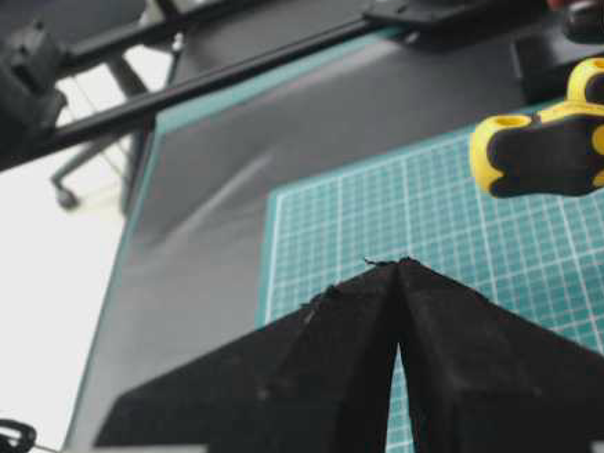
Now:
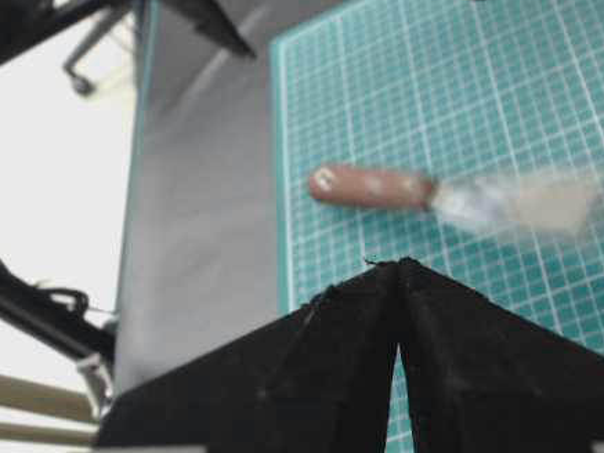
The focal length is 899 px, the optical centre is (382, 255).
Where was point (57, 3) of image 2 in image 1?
[60, 123]
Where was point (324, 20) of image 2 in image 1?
[325, 178]
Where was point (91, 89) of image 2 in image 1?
[76, 203]
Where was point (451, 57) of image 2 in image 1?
[449, 234]
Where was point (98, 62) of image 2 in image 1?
[87, 179]
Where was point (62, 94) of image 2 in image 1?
[46, 206]
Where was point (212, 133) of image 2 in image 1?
[195, 275]
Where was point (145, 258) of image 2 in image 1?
[104, 398]
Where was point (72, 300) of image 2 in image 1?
[18, 434]
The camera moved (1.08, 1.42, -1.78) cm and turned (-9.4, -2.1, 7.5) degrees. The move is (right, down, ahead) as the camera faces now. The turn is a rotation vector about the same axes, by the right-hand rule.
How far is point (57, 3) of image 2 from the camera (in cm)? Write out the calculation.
Same point in image 1: (60, 123)
Lens distortion: small
Without the rotation = (60, 123) rotated by (9.4, 2.1, -7.5) degrees = (62, 13)
Shift in y = 13 - 3 = 10 px
Pixels from centre = 13 - 255 = -242 px
Depth = (focal length · move down - pixels from centre · move ahead) / shift = (899 · 1.42 - (-242) · (-1.78)) / 10 = (1276.58 - 430.76) / 10 = 845.82 / 10 = 84.6 cm
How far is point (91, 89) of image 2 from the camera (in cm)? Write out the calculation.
Same point in image 1: (76, 203)
Lens distortion: small
Without the rotation = (76, 203) rotated by (9.4, 2.1, -7.5) degrees = (93, 93)
Shift in y = 93 - 89 = 4 px, too small to triangulate
Estimated depth ≈ 186.0 cm
